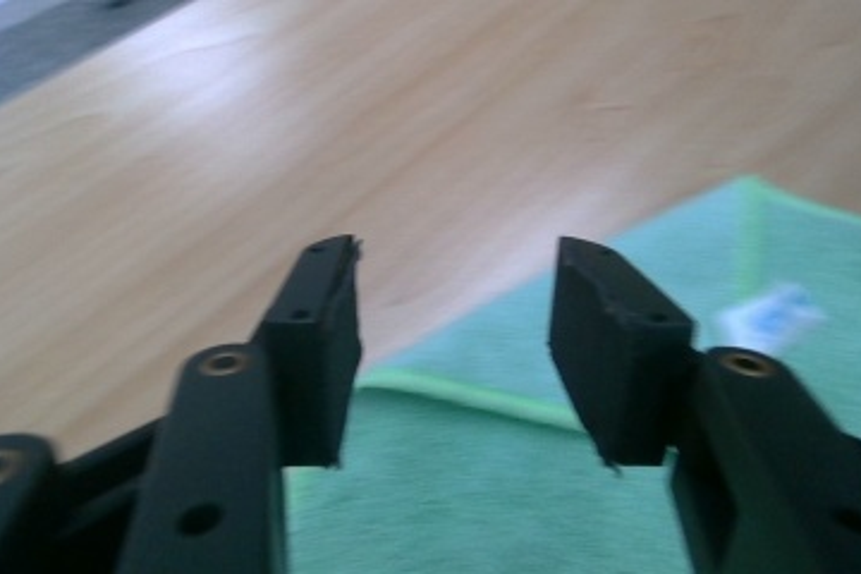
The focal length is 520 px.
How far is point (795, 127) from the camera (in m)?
0.251
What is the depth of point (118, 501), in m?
0.063
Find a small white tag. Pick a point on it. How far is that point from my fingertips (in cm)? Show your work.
Where the fingertips would meet: pixel (467, 321), depth ≈ 11.4 cm
Small white tag: pixel (766, 324), depth ≈ 20.6 cm
Ahead = object depth - fingertip depth = 20.6 - 11.4 = 9.2 cm
Right of the fingertips ≈ 12.7 cm
Down from the fingertips ≈ 0.7 cm
Total distance = √(ahead² + right² + down²) = √(9.2² + 12.7² + 0.7²) = 15.7 cm
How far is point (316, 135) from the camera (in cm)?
24.3
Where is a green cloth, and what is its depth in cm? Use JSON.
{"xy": [474, 489], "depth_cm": 17.7}
